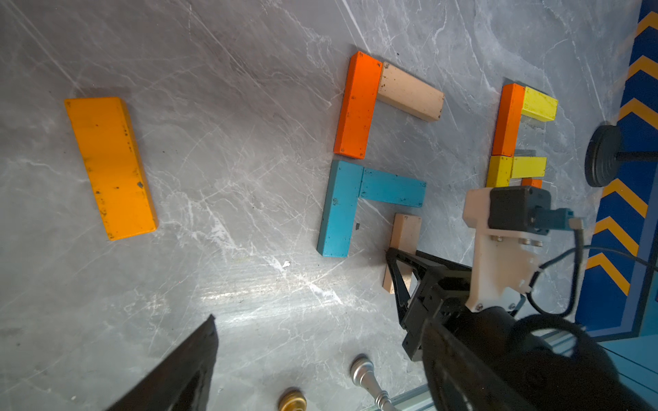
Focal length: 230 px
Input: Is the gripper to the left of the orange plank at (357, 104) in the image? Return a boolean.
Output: True
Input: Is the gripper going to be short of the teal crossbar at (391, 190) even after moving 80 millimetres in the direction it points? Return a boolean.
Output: True
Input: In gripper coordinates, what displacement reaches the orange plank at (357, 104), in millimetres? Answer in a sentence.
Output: Move the gripper 34 millimetres to the right, 67 millimetres up and 172 millimetres forward.
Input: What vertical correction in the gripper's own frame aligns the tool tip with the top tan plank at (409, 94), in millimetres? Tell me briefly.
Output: Shift 73 millimetres up.
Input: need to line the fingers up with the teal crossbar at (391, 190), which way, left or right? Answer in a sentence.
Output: From the hand's current position, the teal crossbar at (391, 190) is to the right.
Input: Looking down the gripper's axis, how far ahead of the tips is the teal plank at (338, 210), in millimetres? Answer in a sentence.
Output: Along the gripper's pointing direction, the teal plank at (338, 210) lies ahead of the fingertips by 136 millimetres.
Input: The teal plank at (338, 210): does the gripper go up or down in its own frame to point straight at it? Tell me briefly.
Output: You'd move down.
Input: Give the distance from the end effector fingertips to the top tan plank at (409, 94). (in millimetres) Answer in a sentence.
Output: The top tan plank at (409, 94) sits 233 millimetres from the gripper's fingertips.
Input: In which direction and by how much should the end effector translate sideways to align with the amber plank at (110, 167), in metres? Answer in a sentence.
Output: The side offset from the fingertips to the amber plank at (110, 167) works out to 0.140 metres to the left.
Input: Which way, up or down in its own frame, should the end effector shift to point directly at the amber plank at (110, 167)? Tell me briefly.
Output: Shift up.
